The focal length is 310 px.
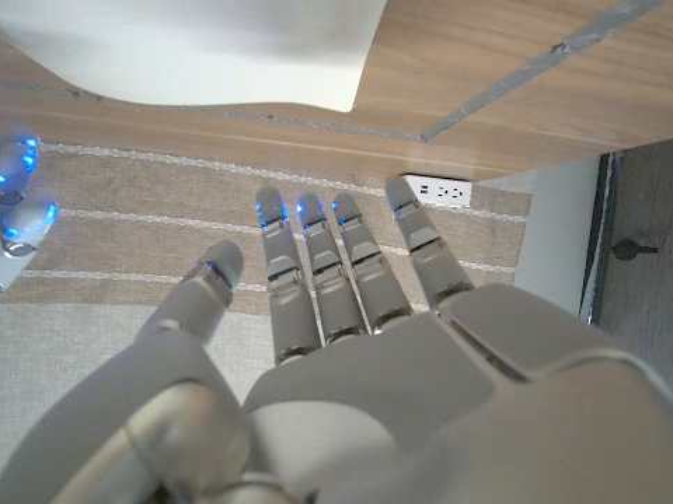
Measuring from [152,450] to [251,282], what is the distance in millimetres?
618

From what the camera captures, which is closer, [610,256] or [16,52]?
[16,52]

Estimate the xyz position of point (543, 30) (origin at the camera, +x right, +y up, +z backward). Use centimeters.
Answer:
(11.3, 11.2, -17.9)

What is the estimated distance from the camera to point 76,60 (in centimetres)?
23.7

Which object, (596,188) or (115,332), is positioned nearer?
(115,332)

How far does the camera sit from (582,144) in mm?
372

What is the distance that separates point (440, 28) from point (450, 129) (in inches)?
6.89

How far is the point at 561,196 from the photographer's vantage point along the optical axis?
161.1 cm

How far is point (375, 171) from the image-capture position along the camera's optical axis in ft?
2.010

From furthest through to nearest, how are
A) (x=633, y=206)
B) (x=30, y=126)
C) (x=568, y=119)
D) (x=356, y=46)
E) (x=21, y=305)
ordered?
(x=633, y=206) > (x=21, y=305) > (x=30, y=126) > (x=568, y=119) > (x=356, y=46)

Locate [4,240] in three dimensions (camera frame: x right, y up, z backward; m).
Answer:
(-0.160, 0.005, -0.147)

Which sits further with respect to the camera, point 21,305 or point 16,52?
point 21,305

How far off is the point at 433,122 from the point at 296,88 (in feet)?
0.487

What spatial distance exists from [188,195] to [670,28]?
646mm

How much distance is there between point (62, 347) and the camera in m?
0.598

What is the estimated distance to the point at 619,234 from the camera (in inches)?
60.85

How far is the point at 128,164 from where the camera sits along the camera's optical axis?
59.2 cm

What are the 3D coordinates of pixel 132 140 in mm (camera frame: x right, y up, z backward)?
(-338, 169, -514)

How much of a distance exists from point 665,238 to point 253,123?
1.796 metres

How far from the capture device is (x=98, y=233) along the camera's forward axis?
59.3cm

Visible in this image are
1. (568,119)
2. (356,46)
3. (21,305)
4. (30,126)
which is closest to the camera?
(356,46)

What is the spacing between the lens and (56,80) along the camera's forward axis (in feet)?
0.954

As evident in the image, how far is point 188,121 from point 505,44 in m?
0.347
